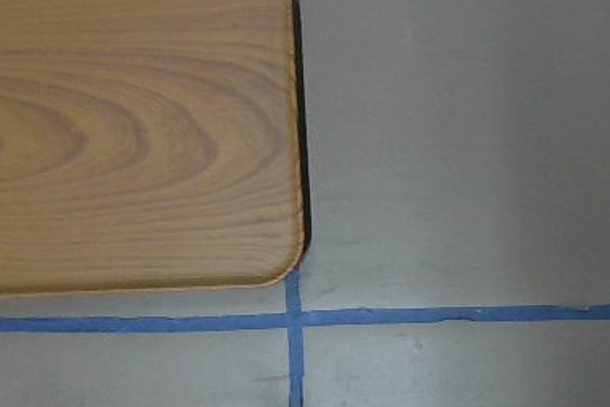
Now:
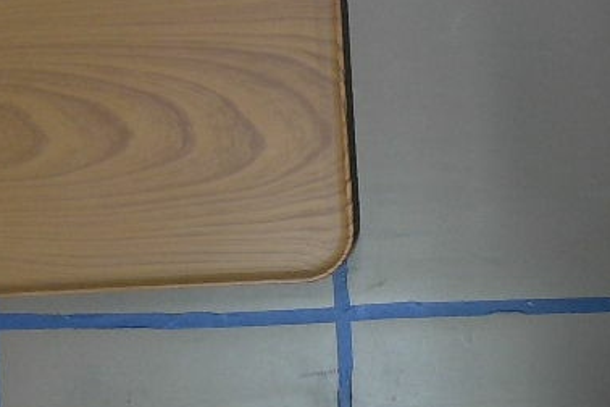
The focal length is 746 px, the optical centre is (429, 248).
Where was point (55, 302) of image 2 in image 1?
[10, 306]
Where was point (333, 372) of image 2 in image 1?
[284, 377]
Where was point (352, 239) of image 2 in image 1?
[303, 246]
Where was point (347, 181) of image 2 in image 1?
[298, 188]
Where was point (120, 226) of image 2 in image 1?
[74, 231]
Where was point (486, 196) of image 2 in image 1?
[436, 204]
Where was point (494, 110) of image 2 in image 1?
[445, 120]
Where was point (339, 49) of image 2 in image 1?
[291, 58]
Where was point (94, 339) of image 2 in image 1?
[48, 343]
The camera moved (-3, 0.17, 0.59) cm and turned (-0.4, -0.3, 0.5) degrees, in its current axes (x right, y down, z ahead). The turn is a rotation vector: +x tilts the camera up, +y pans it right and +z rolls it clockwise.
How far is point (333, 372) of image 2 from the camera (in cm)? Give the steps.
Same point in image 1: (284, 377)
Lens distortion: small
Without the rotation = (284, 377) rotated by (0.4, 0.3, -0.5) degrees = (289, 373)
Parallax in x = 289 − 333 = -44 px
Pixels from centre = 289 − 429 = -140 px
Depth = (focal length × move right − pixels from centre × move ahead) / parallax = (746 × (-3) − (-140) × 0.59) / (-44) = (-2238 − (-82.6)) / (-44) = -2155.4 / (-44) = 49.0 cm
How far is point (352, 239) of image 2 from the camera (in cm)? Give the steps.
Same point in image 1: (303, 246)
Lens distortion: small
Without the rotation = (303, 246) rotated by (0.4, 0.3, -0.5) degrees = (307, 242)
Parallax in x = 307 − 352 = -45 px
Pixels from centre = 307 − 429 = -122 px
Depth = (focal length × move right − pixels from centre × move ahead) / parallax = (746 × (-3) − (-122) × 0.59) / (-45) = (-2238 − (-71.98)) / (-45) = -2166.02 / (-45) = 48.1 cm
